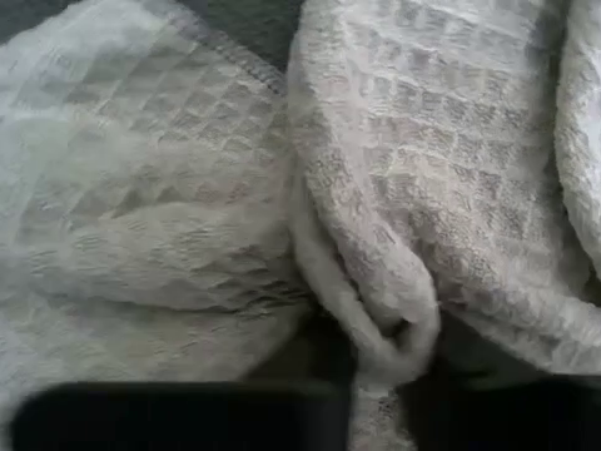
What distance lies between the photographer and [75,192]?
0.320ft

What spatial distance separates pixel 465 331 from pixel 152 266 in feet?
0.217

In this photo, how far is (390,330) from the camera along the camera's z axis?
8.0 centimetres

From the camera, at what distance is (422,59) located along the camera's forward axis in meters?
0.094

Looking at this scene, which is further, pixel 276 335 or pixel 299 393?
pixel 276 335

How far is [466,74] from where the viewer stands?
0.095m

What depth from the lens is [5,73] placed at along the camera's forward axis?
100 millimetres

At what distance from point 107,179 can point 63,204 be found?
0.012 m

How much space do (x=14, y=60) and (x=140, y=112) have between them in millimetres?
31

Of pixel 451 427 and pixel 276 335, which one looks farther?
pixel 276 335

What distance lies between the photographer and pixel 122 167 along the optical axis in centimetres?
9.8

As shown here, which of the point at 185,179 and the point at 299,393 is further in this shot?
the point at 185,179

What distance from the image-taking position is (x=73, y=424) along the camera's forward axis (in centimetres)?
3.7

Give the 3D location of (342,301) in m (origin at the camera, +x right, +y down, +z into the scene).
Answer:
(0.009, 0.015, 0.081)

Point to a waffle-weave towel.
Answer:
(178,214)

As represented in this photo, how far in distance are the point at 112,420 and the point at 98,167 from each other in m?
0.075

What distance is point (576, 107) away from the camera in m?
0.091

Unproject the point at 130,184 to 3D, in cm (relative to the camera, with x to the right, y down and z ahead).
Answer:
(-3.9, -0.9, 9.8)
